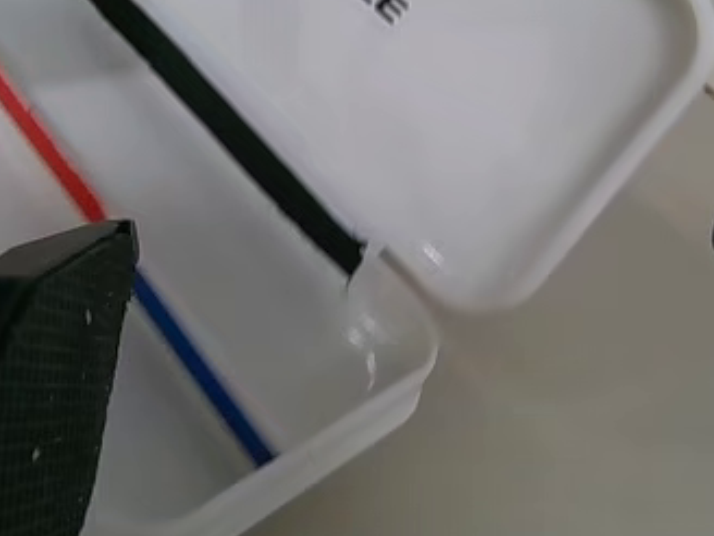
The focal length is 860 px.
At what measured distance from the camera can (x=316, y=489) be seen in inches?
7.52

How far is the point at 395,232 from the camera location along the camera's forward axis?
223 mm

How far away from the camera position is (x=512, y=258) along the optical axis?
0.675 ft

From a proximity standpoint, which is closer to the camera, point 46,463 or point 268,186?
point 46,463

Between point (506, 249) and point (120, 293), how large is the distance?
12.4 centimetres

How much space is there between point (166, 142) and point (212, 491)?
0.329ft

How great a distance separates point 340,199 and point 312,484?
2.95 inches

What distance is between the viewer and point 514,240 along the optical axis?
20.4 cm

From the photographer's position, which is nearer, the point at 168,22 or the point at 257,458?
the point at 257,458

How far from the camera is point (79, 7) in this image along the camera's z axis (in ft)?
0.87

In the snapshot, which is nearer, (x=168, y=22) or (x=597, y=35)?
(x=597, y=35)

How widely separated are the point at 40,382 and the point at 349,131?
0.524ft

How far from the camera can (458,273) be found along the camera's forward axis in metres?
0.21

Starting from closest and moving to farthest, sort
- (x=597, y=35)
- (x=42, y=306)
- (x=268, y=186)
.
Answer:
(x=42, y=306) < (x=597, y=35) < (x=268, y=186)

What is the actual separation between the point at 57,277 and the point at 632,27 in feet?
0.47

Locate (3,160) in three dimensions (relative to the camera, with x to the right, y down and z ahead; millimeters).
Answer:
(-93, -29, 226)

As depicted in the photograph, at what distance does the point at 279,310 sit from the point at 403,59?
70mm

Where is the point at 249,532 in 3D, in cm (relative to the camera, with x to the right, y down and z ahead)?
(-2.2, 5.3, 18.1)

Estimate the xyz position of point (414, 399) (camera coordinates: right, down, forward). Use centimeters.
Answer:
(1.4, 3.1, 20.8)

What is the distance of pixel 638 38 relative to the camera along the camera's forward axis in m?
0.18

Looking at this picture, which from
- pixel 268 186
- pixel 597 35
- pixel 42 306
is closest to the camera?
pixel 42 306

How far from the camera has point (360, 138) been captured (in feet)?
0.74

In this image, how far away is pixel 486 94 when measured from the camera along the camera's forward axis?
201 millimetres
